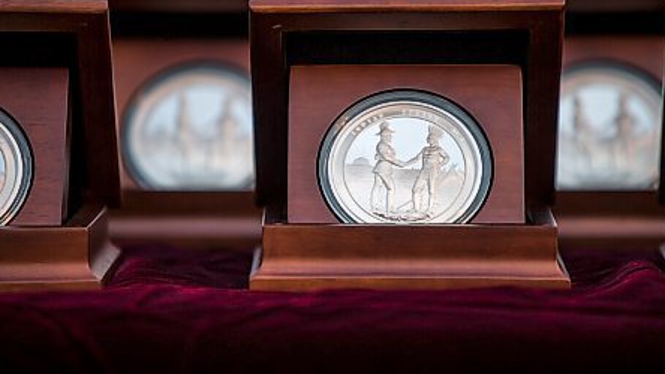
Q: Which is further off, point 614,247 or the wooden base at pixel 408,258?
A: I think point 614,247.
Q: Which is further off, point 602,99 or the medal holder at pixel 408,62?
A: I think point 602,99.
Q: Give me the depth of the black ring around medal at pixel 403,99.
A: 66.2 cm.
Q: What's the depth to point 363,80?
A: Approximately 66.4 cm.
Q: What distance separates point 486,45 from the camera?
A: Estimated at 67.2 cm.
